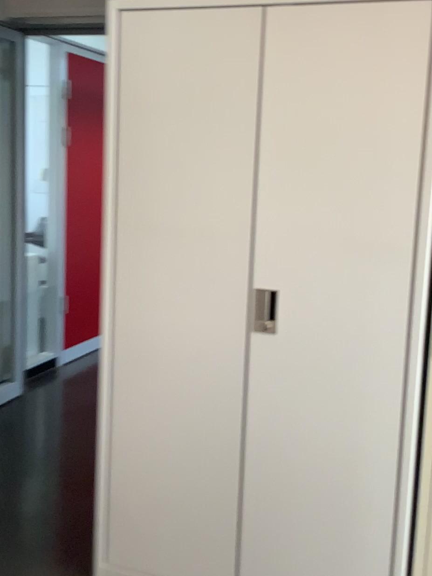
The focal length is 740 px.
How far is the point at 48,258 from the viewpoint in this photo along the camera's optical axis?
493 cm

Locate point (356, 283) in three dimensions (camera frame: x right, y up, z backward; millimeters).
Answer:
(392, 13, -2076)

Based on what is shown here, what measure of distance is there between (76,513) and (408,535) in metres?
1.39

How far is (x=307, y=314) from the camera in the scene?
7.03ft

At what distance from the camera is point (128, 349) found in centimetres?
236

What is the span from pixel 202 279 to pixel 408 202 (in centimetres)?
65

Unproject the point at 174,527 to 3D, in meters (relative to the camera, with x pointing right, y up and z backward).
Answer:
(-0.13, -0.76, -2.39)

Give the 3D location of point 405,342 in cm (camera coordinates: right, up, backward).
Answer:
(52, -15, -205)

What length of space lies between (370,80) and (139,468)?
138 centimetres

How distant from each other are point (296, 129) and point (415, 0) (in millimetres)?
453

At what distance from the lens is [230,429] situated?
2.28 m

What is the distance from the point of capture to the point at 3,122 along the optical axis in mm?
4204

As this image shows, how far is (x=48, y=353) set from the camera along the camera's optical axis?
16.4ft

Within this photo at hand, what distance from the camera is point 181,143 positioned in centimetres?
220

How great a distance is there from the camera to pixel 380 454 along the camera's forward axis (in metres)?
2.12

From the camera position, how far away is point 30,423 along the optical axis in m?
3.99

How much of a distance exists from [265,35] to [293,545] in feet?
4.91

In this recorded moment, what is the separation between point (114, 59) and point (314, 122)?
0.66 meters
